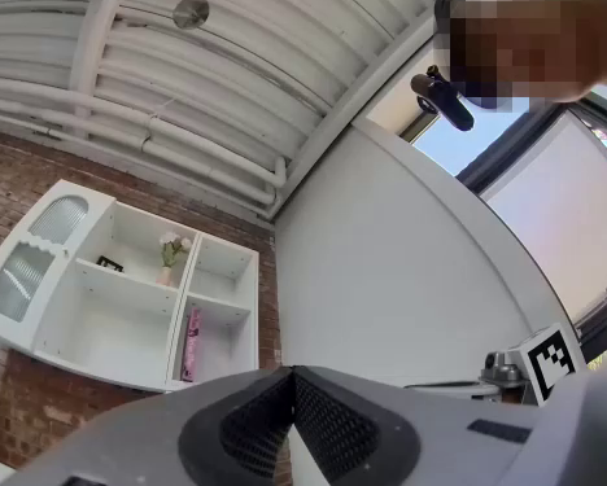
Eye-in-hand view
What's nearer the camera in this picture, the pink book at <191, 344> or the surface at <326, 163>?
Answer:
The pink book at <191, 344>
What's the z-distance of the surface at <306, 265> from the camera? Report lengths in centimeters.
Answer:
Roughly 120 centimeters
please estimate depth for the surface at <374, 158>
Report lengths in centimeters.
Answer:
Roughly 106 centimeters
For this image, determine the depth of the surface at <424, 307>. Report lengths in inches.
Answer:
Roughly 22 inches
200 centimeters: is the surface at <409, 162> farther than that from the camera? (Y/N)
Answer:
N
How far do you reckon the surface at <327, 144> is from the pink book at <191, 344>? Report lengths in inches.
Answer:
Roughly 60 inches
